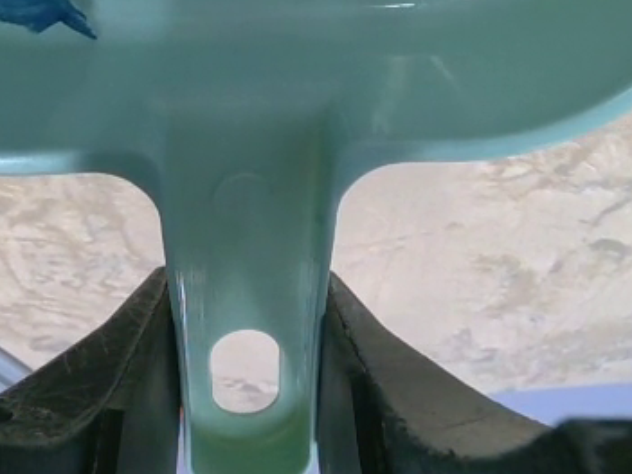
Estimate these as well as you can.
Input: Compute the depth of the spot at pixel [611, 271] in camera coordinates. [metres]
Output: 0.306
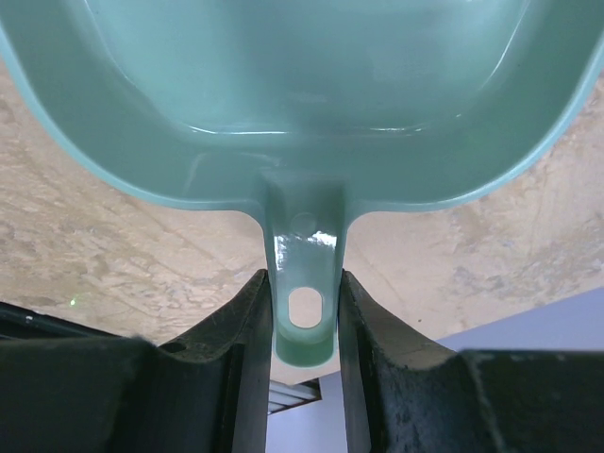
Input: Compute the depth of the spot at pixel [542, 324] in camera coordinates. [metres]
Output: 0.325
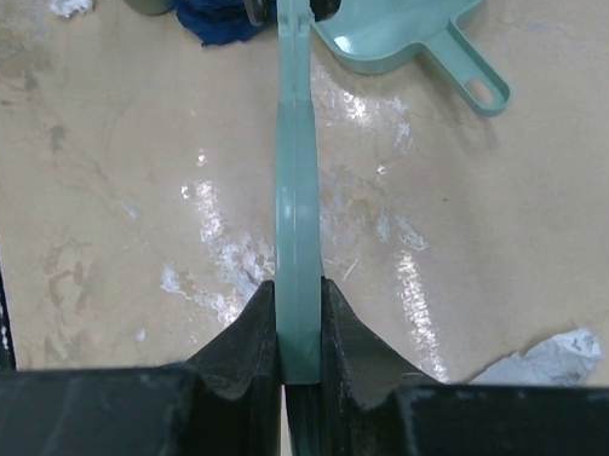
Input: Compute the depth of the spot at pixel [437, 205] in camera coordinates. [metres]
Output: 0.355
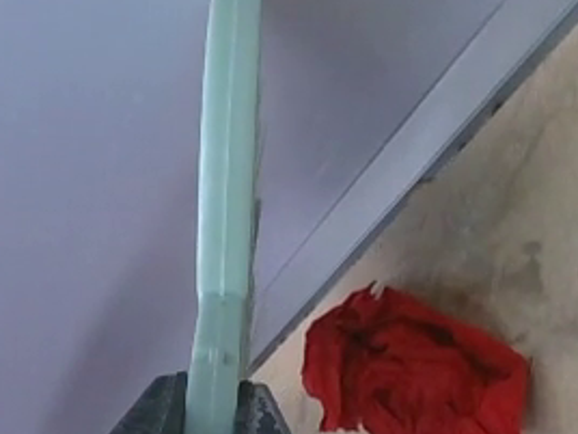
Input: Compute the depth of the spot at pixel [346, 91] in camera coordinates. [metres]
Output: 0.283
